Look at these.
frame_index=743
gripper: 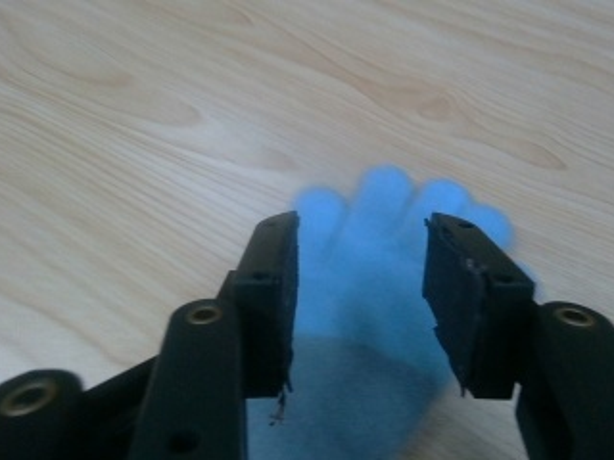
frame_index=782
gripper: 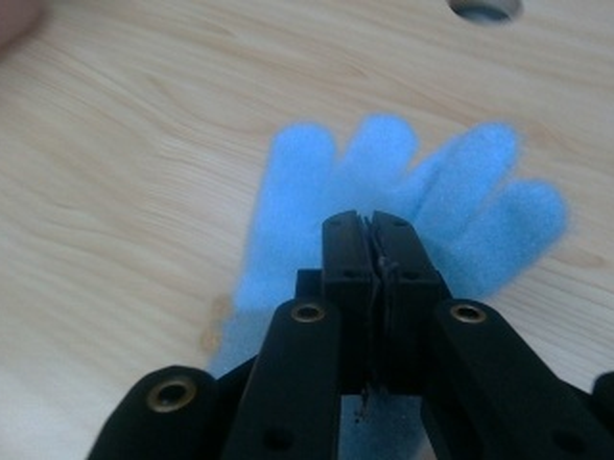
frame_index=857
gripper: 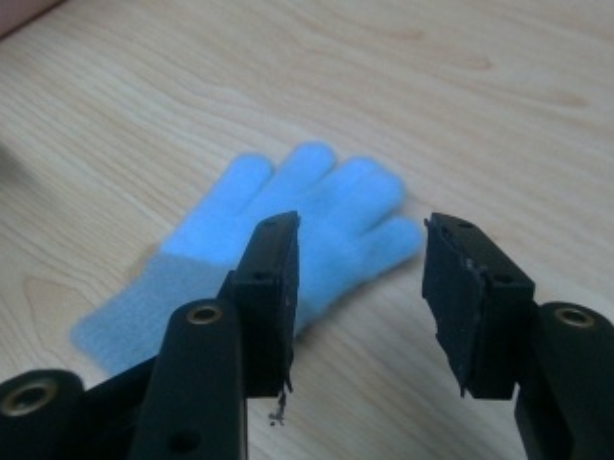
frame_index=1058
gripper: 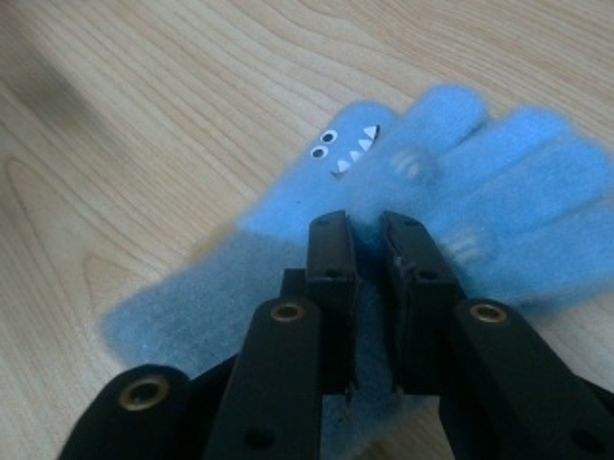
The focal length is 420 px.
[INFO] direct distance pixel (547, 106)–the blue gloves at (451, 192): 7 centimetres
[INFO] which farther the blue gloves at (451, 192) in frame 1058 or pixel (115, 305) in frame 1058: pixel (115, 305) in frame 1058
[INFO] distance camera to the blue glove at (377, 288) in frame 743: 14 centimetres
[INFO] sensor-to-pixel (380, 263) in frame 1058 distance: 9 centimetres
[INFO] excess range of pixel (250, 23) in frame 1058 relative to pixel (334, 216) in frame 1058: 7 centimetres
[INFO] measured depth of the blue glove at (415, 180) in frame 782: 21 centimetres
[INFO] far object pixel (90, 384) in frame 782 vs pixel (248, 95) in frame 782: pixel (248, 95) in frame 782
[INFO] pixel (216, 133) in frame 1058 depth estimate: 15 centimetres
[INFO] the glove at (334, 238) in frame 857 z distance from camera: 16 centimetres
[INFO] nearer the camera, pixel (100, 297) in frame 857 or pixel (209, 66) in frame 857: pixel (100, 297) in frame 857
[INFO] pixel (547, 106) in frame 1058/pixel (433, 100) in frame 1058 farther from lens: pixel (547, 106) in frame 1058
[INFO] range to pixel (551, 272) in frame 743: 15 centimetres
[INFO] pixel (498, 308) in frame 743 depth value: 7 centimetres
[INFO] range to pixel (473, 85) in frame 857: 21 centimetres
